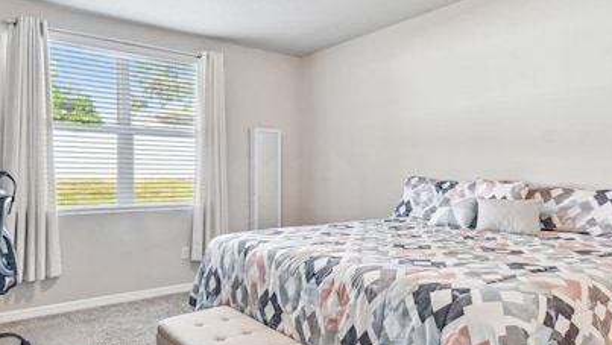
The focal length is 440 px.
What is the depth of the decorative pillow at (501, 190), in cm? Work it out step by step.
Endpoints: (474, 188), (528, 191)
Physical size ~ 38.2 cm
Size in pixels = sqrt((528 - 474)**2 + (191 - 188)**2) = 54 px
Distance = focal length * physical size / size in pixels = 440 * 38.2 / 54 = 311.3 cm
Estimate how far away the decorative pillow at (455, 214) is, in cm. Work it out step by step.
Endpoints: (430, 216), (476, 216)
Physical size ~ 32.7 cm
Size in pixels = 476 - 430 = 46 px
Distance = focal length * physical size / size in pixels = 440 * 32.7 / 46 = 312.8 cm
